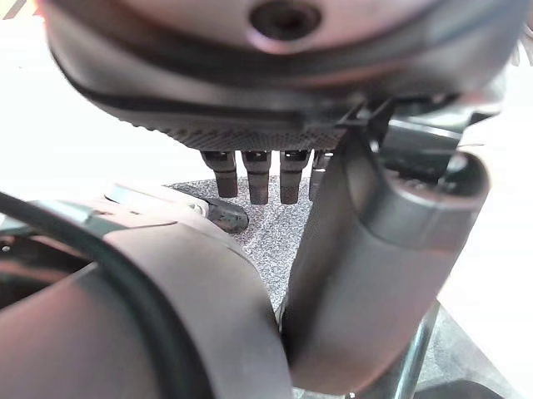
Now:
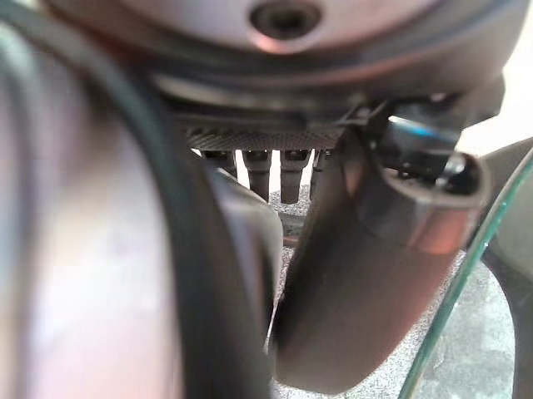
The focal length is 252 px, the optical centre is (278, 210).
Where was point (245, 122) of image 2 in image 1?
on the gripper
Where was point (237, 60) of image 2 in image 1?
on the gripper
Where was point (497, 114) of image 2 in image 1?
on the gripper
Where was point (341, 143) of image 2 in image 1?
on the gripper
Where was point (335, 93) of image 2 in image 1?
on the gripper
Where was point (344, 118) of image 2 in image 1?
on the gripper
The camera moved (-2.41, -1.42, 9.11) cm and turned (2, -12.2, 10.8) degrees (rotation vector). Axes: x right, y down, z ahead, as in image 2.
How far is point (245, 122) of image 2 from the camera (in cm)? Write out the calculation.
In image 1: it moves with the camera, so can't triangulate
Estimated depth ≈ 6.3 cm
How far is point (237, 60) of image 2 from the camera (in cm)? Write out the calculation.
In image 1: it moves with the camera, so can't triangulate
Estimated depth ≈ 4.7 cm
